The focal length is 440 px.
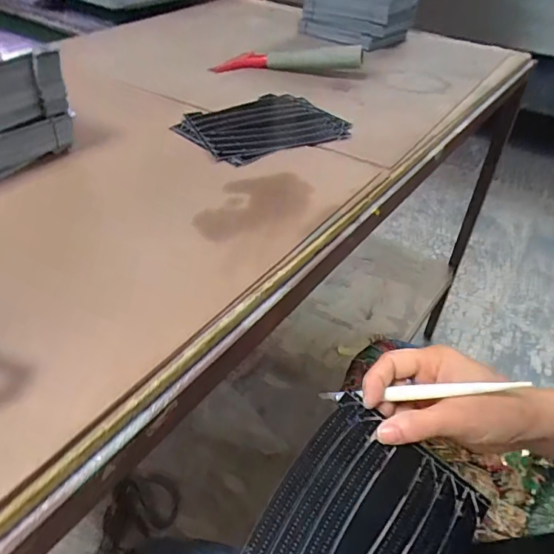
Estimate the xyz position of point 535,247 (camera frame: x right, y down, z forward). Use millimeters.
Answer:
(868, -101, 1491)

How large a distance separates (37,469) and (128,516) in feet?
1.748

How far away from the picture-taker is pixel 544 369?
1.187 metres

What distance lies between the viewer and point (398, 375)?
13.06 inches

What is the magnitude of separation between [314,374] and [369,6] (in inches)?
24.82

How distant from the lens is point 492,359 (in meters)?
1.201

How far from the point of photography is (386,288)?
1033mm

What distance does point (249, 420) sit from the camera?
809 mm

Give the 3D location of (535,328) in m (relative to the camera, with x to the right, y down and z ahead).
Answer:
(0.731, 0.146, 1.260)

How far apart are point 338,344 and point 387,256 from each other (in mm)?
265

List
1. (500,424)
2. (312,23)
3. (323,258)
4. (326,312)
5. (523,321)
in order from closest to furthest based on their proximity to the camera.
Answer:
(500,424), (323,258), (312,23), (326,312), (523,321)

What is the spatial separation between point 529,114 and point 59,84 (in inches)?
56.43

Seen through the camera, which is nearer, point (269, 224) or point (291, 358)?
point (269, 224)

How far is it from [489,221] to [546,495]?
133.6cm

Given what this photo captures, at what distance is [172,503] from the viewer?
690mm

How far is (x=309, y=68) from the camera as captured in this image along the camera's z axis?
64.1cm

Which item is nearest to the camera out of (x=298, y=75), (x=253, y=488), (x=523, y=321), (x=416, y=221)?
(x=298, y=75)

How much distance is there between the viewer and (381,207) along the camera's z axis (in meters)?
0.431

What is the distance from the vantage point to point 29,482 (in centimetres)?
21.2

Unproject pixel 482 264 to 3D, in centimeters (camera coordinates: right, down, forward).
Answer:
(66.4, -3.9, 143.7)

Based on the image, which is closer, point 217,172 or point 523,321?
point 217,172

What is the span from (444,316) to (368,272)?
0.372m

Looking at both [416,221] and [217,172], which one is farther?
[416,221]
